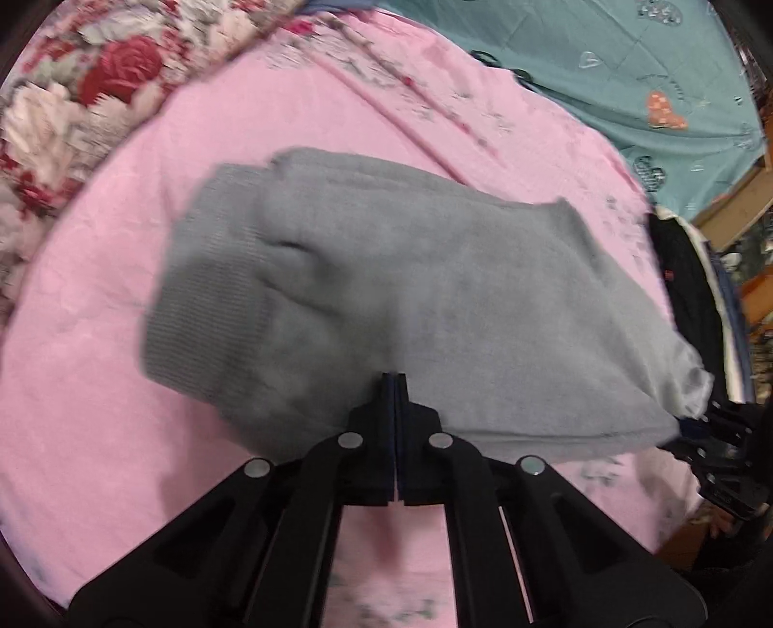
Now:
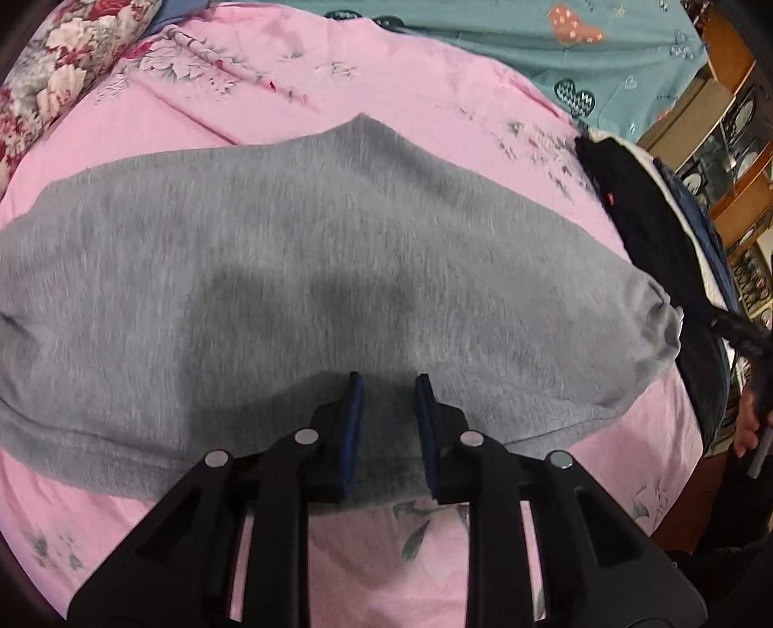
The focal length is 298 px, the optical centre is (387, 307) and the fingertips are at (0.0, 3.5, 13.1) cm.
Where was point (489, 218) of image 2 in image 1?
[616, 293]
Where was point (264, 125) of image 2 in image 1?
[468, 165]
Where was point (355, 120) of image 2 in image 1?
[559, 201]
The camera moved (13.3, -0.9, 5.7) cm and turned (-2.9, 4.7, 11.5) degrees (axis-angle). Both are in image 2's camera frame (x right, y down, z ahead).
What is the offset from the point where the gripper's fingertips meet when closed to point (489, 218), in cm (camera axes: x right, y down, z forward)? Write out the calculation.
Same point in image 1: (616, 293)
Lens distortion: too large to triangulate
Depth ≈ 19.7 cm
Right of the camera ≈ 7.3 cm
Down from the camera ≈ -6.3 cm
From the fingertips = (right, down, depth) - fingertips = (7.3, -6.3, 19.7) - (0.0, 3.5, 13.1) = (7.3, -9.8, 6.6) cm
Is that point where the fingertips would close? no
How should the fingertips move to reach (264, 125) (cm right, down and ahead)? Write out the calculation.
Same point in image 1: (468, 165)
Lens distortion: too large to triangulate
Depth ≈ 19.7 cm
Right of the camera ≈ -10.1 cm
Down from the camera ≈ -14.9 cm
From the fingertips = (right, down, depth) - fingertips = (-10.1, -14.9, 19.7) - (0.0, 3.5, 13.1) = (-10.1, -18.4, 6.6) cm
Is that point where the fingertips would close? no
